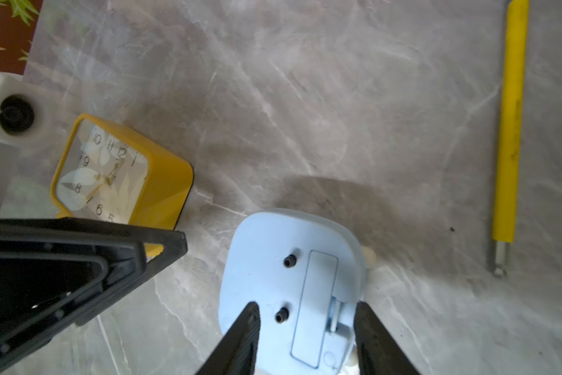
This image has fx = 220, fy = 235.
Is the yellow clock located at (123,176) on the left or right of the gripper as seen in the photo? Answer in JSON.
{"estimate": "left"}
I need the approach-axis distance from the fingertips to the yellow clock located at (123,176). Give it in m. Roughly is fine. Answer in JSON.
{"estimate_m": 0.13}
